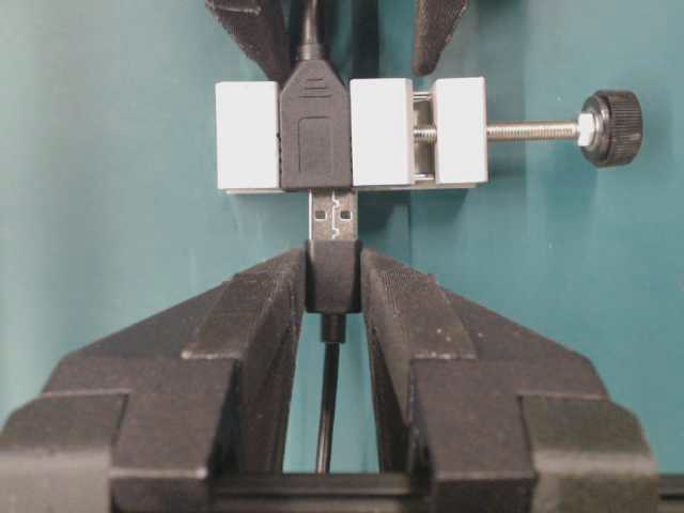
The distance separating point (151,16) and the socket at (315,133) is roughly 6 cm.
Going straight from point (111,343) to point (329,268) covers 8 cm.
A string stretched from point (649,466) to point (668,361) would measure 12 cm.
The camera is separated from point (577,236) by 17 cm.
